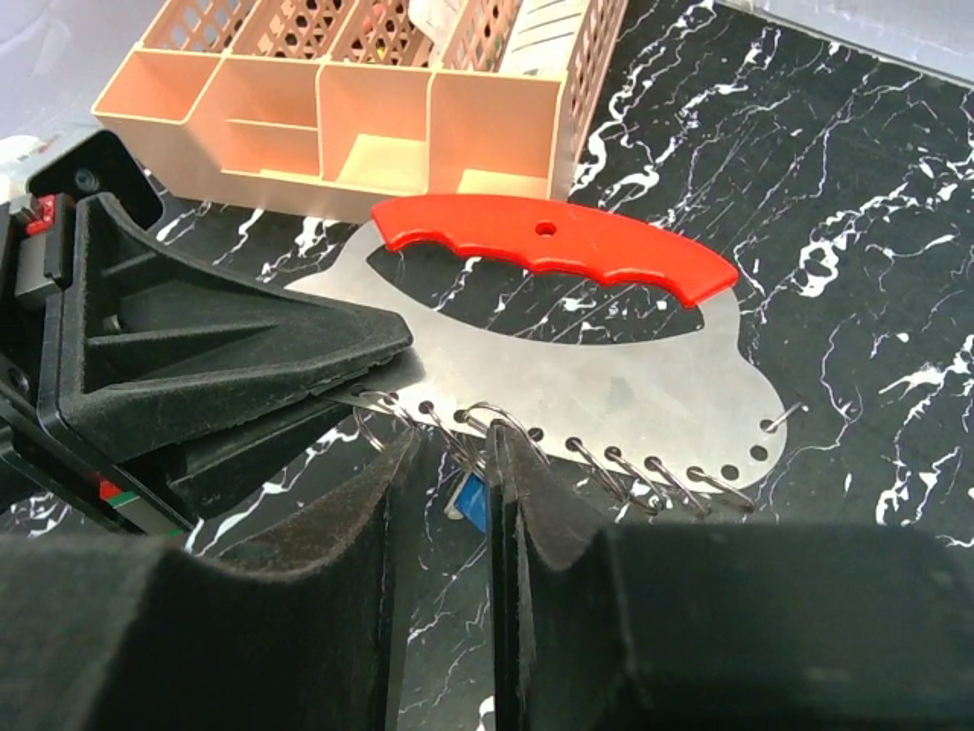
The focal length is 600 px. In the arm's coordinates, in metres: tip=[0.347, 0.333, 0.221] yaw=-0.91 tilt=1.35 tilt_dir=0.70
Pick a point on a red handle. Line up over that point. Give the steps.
Red handle: pixel (603, 247)
Spot straight below the gripper: (460, 446)
Offset right in the image ≈ 0.042 m
Offset up in the image ≈ 0.062 m
Image right, in the arm's axes = (cos(yaw), sin(yaw)) = (cos(-0.91), sin(-0.91)) = (0.614, -0.790)
Image up, in the arm's axes = (-sin(yaw), cos(yaw)) = (0.790, 0.614)
Move = offset right × image right + offset up × image up = 0.042 × (0.614, -0.790) + 0.062 × (0.790, 0.614) = (0.075, 0.005) m
Goal = tip + move = (0.347, 0.333) + (0.075, 0.005) = (0.422, 0.338) m
Length of the move = √(0.075² + 0.005²) = 0.075 m
Lined up before moving (within 0.02 m)? 0.075 ≥ 0.02, so no
